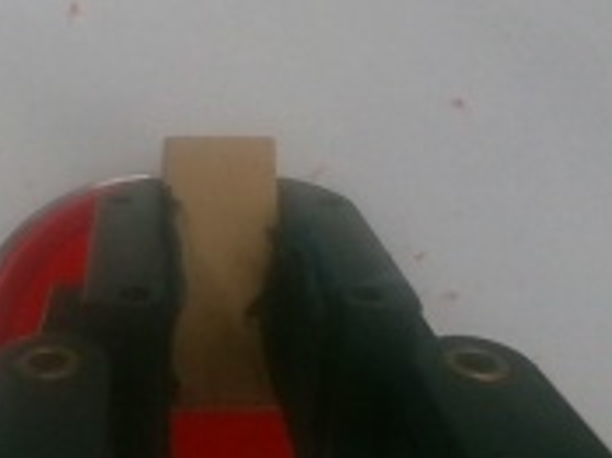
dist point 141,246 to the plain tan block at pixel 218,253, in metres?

0.017 metres

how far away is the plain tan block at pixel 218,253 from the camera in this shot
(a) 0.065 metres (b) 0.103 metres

(b)

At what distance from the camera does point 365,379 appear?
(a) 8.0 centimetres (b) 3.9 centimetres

(a)

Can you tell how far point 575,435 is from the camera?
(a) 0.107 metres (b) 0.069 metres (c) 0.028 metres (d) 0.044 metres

(b)

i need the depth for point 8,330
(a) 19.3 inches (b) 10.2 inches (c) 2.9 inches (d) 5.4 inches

(d)

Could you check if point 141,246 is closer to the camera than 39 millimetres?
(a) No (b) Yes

(a)

